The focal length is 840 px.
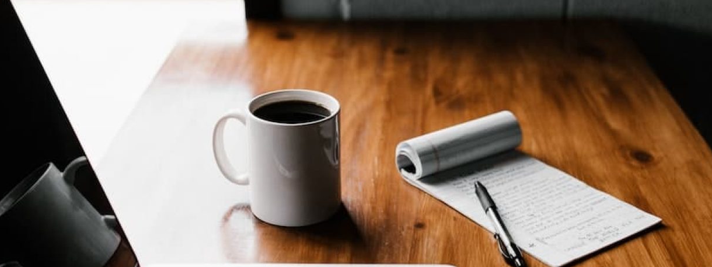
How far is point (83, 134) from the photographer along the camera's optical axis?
6.02ft

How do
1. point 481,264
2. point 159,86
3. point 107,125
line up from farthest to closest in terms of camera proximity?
point 107,125, point 159,86, point 481,264

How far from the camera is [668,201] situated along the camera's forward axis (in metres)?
0.87

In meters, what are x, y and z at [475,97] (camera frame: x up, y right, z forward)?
(0.05, 0.17, 1.17)

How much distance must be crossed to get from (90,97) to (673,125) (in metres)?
1.40

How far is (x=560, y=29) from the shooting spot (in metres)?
1.49

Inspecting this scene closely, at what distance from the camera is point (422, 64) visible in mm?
1311

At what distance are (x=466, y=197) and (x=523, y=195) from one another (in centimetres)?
6

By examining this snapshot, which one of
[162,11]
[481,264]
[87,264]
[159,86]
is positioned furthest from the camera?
[162,11]

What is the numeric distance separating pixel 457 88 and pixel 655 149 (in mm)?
311

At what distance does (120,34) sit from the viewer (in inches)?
86.2

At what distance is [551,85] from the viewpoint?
1223mm

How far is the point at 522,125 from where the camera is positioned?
1.09m

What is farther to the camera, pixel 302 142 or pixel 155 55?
pixel 155 55

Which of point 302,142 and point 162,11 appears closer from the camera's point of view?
point 302,142

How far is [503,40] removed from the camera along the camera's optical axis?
1431 millimetres

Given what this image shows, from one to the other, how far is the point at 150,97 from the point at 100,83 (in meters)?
0.96

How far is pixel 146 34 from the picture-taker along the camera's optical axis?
2184 millimetres

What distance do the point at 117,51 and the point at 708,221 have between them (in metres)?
1.65

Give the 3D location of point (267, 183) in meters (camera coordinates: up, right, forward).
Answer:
(-0.05, -0.09, 0.82)

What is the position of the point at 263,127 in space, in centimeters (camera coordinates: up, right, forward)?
(1, -9, 78)

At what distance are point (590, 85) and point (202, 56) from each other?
1.98 ft
